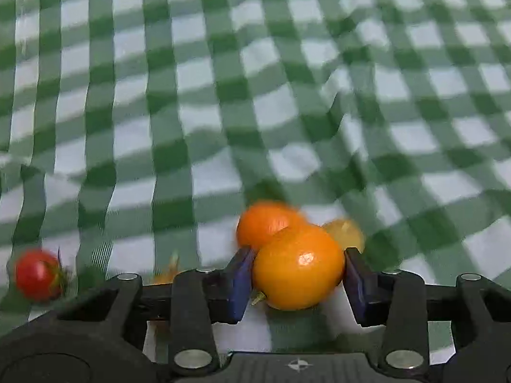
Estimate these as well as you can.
Planning a pinch grasp on the orange fruit @ (298, 267): how wide is it (cm)? Reply in plain English.
About 3.4 cm, judging by the image.
